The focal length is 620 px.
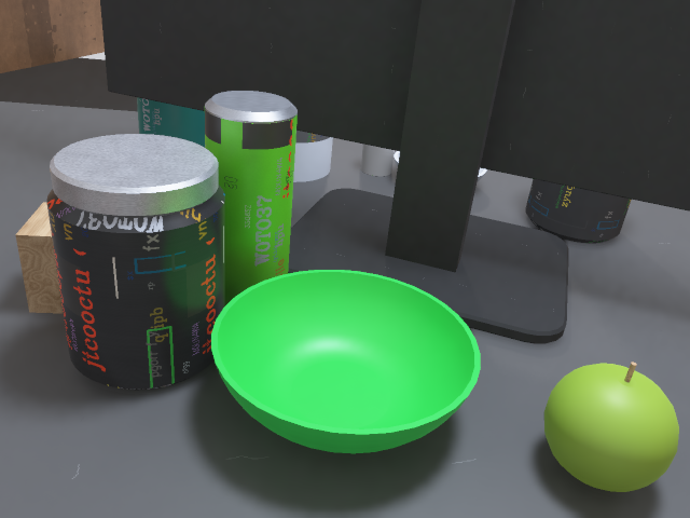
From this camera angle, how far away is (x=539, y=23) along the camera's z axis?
0.393 meters

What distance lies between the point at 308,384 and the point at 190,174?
0.430 feet

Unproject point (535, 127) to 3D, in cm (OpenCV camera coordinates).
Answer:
(13.1, -9.0, 42.2)

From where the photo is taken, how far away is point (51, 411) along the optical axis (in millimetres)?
315

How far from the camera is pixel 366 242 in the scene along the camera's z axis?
1.605ft

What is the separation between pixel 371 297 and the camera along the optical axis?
382mm

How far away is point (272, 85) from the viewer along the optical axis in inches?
18.56

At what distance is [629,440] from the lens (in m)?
0.271

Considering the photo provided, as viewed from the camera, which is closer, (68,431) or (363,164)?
(68,431)

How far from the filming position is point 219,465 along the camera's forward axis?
29.4 cm

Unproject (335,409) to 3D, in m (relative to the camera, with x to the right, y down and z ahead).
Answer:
(-0.005, 0.080, 0.329)

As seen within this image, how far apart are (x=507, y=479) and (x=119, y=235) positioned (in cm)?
21.8

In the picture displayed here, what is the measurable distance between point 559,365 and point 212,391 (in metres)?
0.213

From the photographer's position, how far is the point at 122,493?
0.276 meters

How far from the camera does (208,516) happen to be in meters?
0.270

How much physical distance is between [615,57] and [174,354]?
320mm

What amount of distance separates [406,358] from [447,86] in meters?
0.178

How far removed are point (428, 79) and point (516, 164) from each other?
0.090 metres

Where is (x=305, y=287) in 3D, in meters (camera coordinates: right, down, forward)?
(-0.024, 0.017, 0.377)
